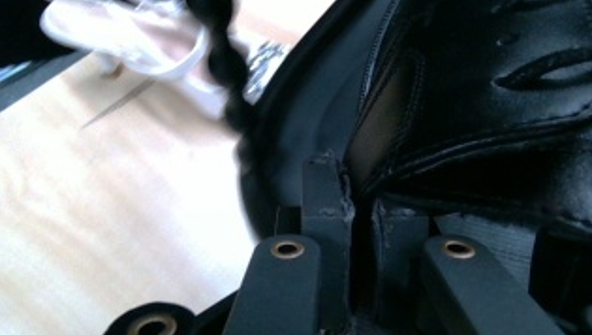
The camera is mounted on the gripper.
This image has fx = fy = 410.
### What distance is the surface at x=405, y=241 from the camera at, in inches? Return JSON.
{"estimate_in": 3.1}

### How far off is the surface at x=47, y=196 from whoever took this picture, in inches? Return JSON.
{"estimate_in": 12.7}

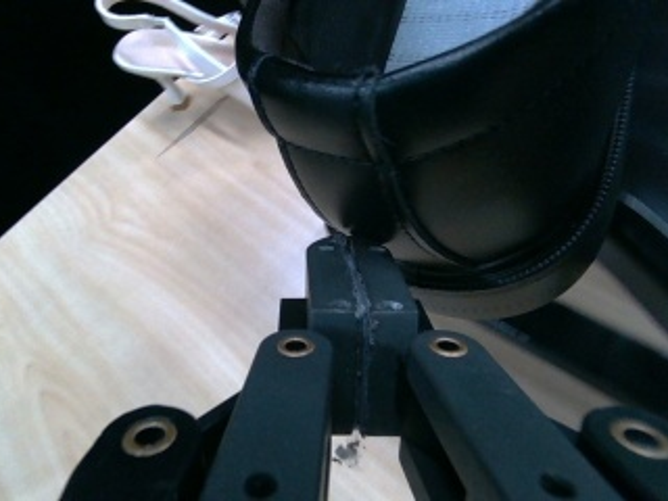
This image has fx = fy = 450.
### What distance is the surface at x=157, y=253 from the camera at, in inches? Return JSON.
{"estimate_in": 13.1}

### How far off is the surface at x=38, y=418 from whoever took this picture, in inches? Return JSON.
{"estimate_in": 11.2}

